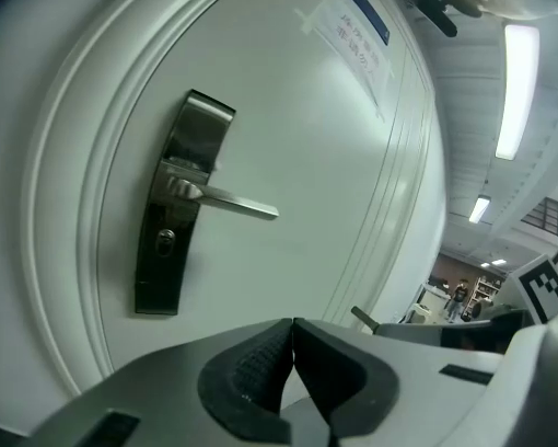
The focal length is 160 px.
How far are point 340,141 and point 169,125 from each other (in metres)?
0.327

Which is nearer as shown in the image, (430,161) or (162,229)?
(162,229)

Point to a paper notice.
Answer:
(357, 35)

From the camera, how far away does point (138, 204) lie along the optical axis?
0.582 ft

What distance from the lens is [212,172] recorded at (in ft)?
0.731

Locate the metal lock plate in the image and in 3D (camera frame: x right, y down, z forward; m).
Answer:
(178, 207), at (-0.131, -0.022, 0.200)

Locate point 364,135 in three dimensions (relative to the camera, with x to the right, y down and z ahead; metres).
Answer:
(0.222, -0.238, 0.381)

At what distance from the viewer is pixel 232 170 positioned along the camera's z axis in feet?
0.779

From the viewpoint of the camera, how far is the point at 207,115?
193 millimetres

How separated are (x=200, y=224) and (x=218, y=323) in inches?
7.76

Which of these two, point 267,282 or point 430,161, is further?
point 430,161

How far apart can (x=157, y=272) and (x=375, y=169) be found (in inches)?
22.54

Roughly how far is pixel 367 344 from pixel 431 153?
1.463 meters

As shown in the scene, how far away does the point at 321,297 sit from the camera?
443 millimetres

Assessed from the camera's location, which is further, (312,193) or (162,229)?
(312,193)

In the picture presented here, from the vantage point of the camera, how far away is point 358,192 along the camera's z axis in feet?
1.372

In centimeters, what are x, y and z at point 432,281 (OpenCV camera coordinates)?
(412.0, 147.1, 322.4)

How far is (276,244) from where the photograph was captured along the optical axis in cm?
31.2

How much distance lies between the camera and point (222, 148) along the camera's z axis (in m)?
0.222
